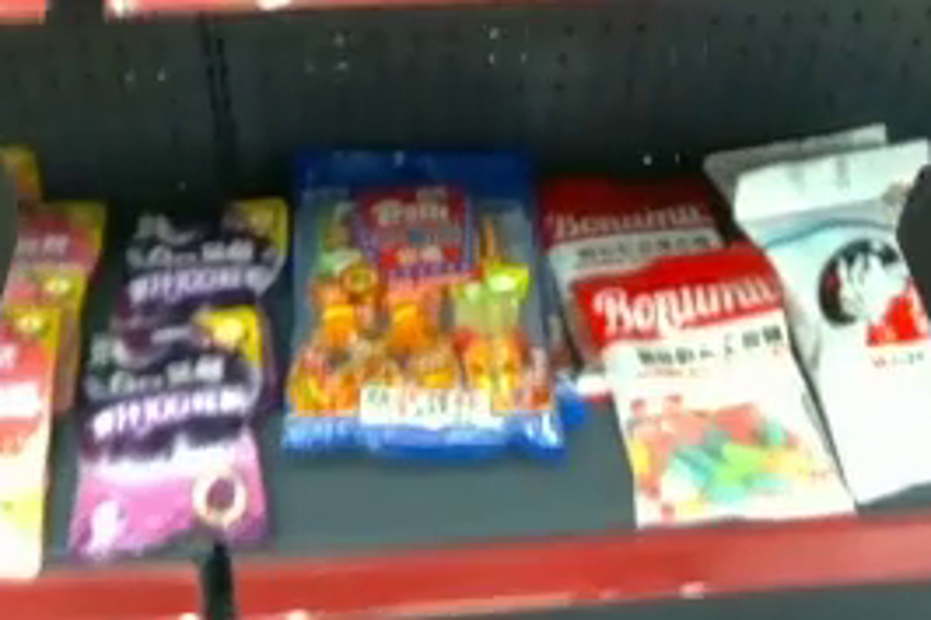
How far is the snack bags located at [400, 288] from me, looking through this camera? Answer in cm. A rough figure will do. 71 cm
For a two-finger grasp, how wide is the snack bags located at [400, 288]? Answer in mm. 155 mm
